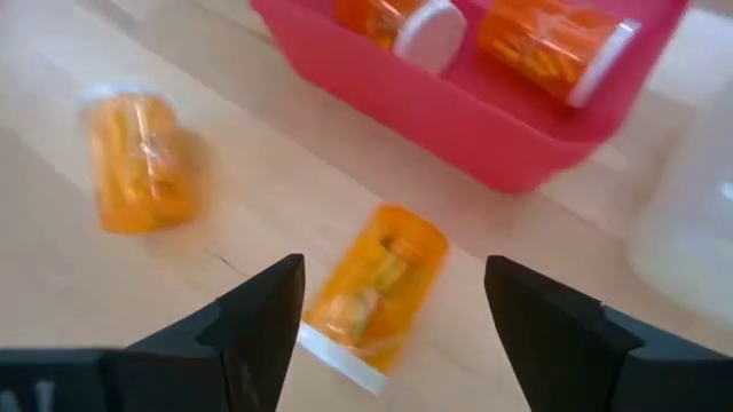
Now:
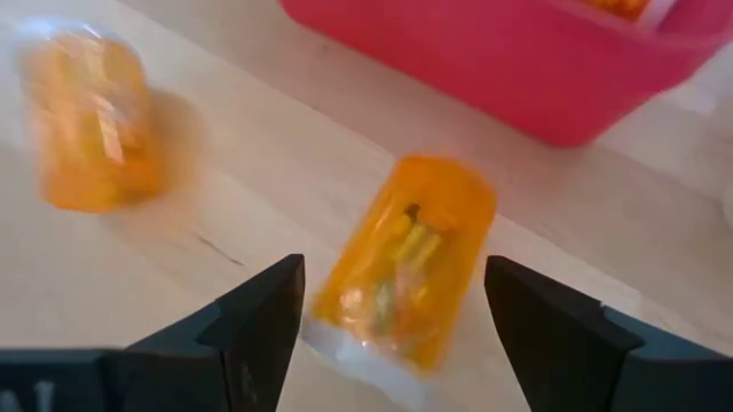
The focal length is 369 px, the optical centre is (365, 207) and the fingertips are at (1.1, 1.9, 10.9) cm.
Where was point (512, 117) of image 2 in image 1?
[469, 169]
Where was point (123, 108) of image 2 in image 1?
[161, 152]
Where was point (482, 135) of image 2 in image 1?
[447, 181]
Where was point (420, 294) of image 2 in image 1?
[389, 308]
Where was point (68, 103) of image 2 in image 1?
[121, 152]
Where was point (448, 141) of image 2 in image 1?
[421, 184]
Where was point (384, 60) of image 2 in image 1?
[373, 116]
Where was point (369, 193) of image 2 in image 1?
[354, 225]
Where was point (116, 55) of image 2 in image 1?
[157, 111]
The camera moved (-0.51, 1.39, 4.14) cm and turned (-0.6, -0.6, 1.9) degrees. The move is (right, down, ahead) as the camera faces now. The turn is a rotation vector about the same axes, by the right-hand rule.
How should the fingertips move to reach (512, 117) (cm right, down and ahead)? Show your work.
Match in image 1: (469, 169)
Lens distortion: small
Corrected for the turn = (469, 169) rotated by (0.6, 0.6, -1.9) degrees = (472, 161)
Shift in y = 161 - 117 = 44 px
Pixels from centre = 161 - 207 = -46 px
Depth = (focal length × move down - pixels from centre × move ahead) / shift = (369 × 1.39 - (-46) × 4.14) / 44 = (512.91 - (-190.44)) / 44 = 703.35 / 44 = 16.0 cm
Right of the camera = (x - centre x) × depth / focal length = (512 - 365) × 16.0 / 369 = 6.4 cm
Down from the camera = (y - centre y) × depth / focal length = (117 - 207) × 16.0 / 369 = -3.9 cm
From the fingertips = (right, down, depth) - fingertips = (6.4, -3.9, 16.0) - (1.1, 1.9, 10.9) = (5.3, -5.8, 5.1) cm
Is that point where the fingertips would close? no
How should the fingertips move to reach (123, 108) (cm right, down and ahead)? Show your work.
Match in image 1: (161, 152)
Lens distortion: small
Corrected for the turn = (161, 152) rotated by (0.6, 0.6, -1.9) degrees = (164, 155)
Shift in y = 155 - 108 = 47 px
Pixels from centre = 155 - 207 = -52 px
Depth = (focal length × move down - pixels from centre × move ahead) / shift = (369 × 1.39 - (-52) × 4.14) / 47 = (512.91 - (-215.28)) / 47 = 728.19 / 47 = 15.5 cm
Right of the camera = (x - centre x) × depth / focal length = (123 - 365) × 15.5 / 369 = -10.2 cm
Down from the camera = (y - centre y) × depth / focal length = (108 - 207) × 15.5 / 369 = -4.2 cm
From the fingertips = (right, down, depth) - fingertips = (-10.2, -4.2, 15.5) - (1.1, 1.9, 10.9) = (-11.3, -6.1, 4.6) cm
Is that point where the fingertips would close? no
